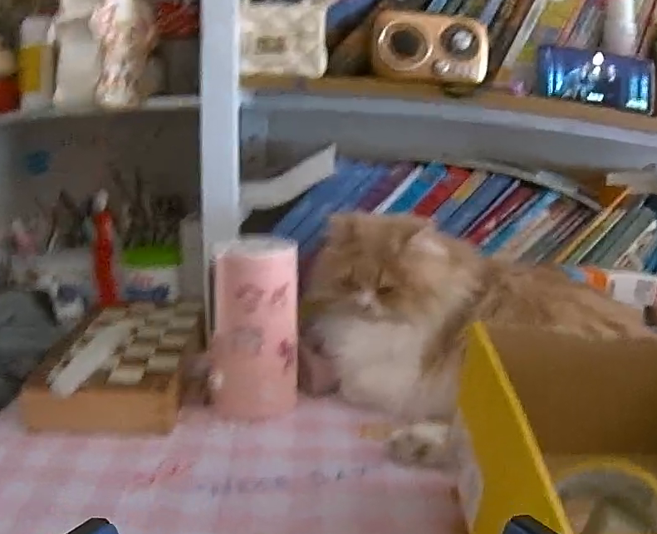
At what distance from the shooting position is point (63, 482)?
0.452m

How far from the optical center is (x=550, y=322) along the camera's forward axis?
0.552m

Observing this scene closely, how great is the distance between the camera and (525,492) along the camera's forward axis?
0.953ft

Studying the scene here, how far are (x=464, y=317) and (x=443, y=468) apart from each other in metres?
0.157

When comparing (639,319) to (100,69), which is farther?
(100,69)

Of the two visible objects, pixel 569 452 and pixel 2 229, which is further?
pixel 2 229

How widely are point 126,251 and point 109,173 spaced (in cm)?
18.2

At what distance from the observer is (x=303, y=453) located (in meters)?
0.521

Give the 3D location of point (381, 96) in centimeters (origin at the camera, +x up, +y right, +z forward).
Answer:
(21.3, 6.6, 75.2)

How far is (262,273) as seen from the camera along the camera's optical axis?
54.7 cm

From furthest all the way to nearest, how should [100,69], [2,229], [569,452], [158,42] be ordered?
[2,229]
[158,42]
[100,69]
[569,452]

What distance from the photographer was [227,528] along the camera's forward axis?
41.1cm

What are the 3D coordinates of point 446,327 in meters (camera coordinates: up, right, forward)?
(-0.058, 0.115, 0.600)

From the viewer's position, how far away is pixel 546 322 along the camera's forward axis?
21.73 inches

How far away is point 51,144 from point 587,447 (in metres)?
0.939

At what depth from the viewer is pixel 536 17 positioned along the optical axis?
741 millimetres

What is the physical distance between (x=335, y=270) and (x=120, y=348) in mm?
240
